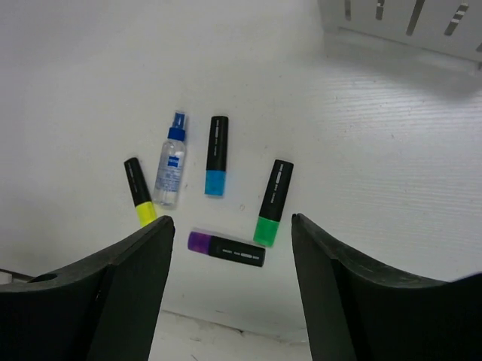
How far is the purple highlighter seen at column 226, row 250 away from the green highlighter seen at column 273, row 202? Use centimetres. Best guess: 8.8 centimetres.
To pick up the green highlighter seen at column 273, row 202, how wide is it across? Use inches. About 1.0 inches.
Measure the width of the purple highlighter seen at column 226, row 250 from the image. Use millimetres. About 26 millimetres, judging by the image.
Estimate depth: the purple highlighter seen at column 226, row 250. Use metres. About 0.379 metres.
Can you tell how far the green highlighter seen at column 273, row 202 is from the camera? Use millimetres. 356 millimetres, roughly.
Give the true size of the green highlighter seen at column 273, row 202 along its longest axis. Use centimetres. 10.5 centimetres or so.
